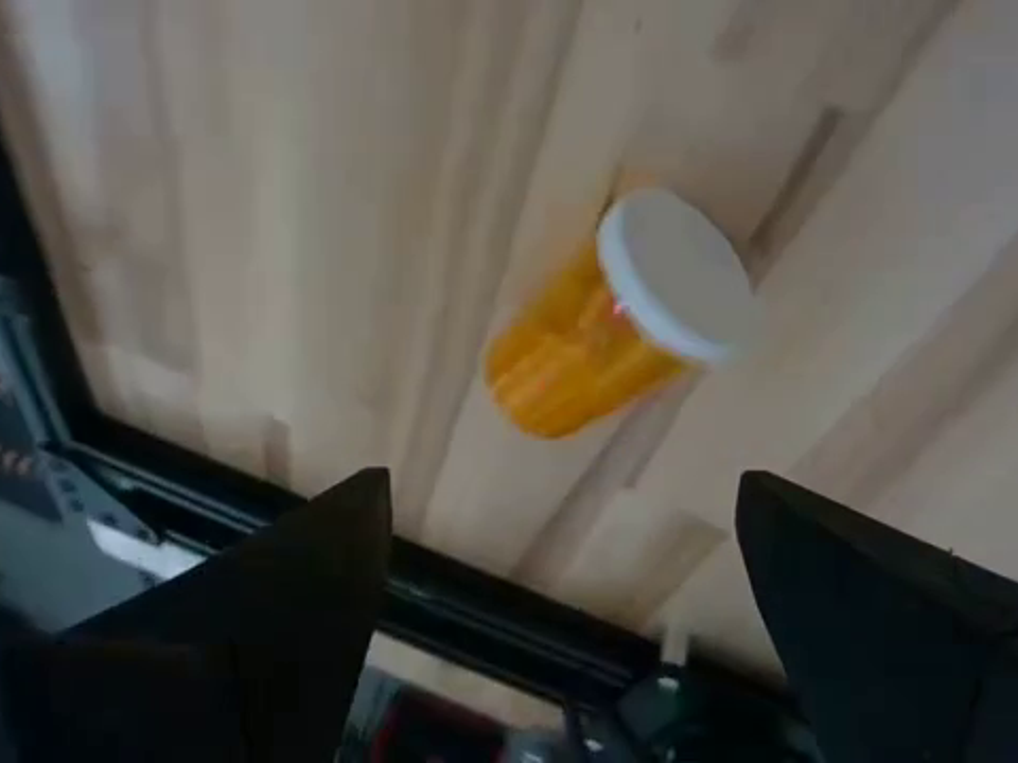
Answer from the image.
Would a 0.03 meters gap between the fingers be too small for the orange medicine bottle? Yes or no?
Yes.
If the white cap near (673, 272) had to go to where the orange medicine bottle near (641, 316) is, what would the move be in the camera's left/right, up/down and forward/back directions? Give it in m.
Left: 0.008 meters, down: 0.011 meters, back: 0.005 meters.
